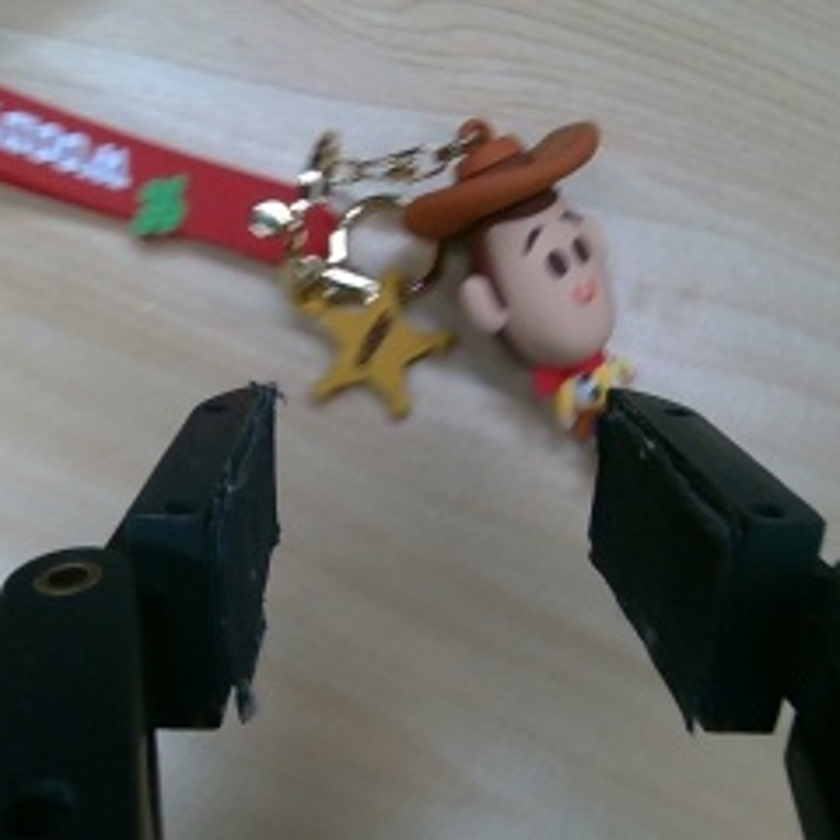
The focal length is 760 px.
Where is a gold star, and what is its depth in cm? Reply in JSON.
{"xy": [376, 341], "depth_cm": 15.5}
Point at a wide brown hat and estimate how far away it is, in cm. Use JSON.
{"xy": [505, 173], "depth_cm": 13.4}
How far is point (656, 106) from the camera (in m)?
0.174
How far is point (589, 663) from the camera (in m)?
0.157
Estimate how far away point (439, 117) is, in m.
0.168
